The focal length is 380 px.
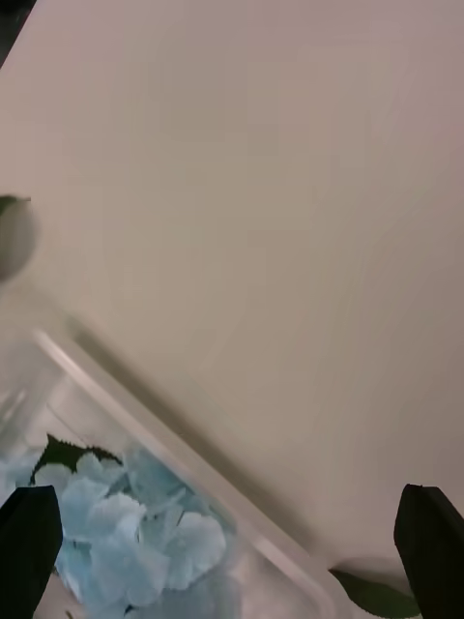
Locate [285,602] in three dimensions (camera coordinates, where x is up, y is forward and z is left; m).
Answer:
(-0.253, 0.324, -0.048)

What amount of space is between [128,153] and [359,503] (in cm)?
36.2

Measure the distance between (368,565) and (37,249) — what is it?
411mm

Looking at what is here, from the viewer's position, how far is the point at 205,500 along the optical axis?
0.30 metres

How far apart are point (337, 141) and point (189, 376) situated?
231 millimetres

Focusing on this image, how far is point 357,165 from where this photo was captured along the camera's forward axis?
0.30m

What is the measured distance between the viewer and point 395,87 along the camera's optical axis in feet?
0.94

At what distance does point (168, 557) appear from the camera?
0.33m

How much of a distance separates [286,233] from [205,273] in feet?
0.25

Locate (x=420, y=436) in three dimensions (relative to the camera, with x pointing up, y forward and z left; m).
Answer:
(-0.101, 0.297, -0.150)

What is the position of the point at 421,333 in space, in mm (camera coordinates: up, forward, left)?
(-18, 293, -149)

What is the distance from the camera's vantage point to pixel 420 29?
0.28 meters

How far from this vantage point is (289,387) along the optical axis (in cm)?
31.9

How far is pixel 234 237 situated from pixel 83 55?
0.730 ft

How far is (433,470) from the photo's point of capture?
296mm

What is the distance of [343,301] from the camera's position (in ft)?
1.00

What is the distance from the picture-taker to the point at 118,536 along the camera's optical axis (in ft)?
1.09

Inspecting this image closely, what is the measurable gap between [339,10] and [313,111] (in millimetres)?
78
